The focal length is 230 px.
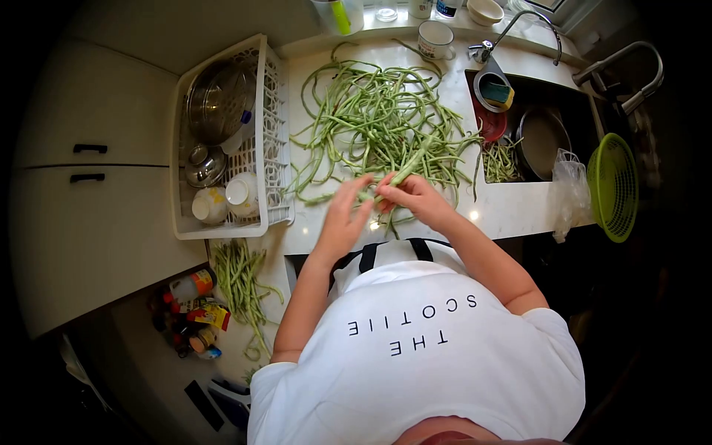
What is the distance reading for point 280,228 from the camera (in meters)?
0.606

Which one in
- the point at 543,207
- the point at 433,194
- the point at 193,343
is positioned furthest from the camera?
the point at 193,343

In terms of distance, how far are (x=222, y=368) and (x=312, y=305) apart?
88.7cm

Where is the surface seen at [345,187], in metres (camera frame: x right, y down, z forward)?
(-0.019, -0.049, 0.365)

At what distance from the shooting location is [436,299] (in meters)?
0.240

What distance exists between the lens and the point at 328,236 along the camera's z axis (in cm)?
35.6

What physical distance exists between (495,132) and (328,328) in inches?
31.82

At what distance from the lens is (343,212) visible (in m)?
0.353

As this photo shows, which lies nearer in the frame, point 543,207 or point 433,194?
point 433,194

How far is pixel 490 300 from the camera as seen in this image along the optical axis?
223 millimetres

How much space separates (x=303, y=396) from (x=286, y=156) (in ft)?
1.775

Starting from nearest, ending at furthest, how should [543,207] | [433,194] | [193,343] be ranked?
[433,194] → [543,207] → [193,343]

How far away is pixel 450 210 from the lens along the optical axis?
1.118ft

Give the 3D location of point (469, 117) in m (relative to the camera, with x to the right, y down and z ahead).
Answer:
(0.290, -0.261, 0.497)

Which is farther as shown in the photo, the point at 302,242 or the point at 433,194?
the point at 302,242

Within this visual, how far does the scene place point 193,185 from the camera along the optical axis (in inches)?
20.87

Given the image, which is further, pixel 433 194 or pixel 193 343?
pixel 193 343

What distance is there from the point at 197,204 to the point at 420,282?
565 millimetres

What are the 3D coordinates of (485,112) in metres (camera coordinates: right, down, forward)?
(0.466, -0.383, 0.665)

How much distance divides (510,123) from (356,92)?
0.639 meters

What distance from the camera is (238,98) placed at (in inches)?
19.56

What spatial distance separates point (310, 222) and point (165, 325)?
70.6cm

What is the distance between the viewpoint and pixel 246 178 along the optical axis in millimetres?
490
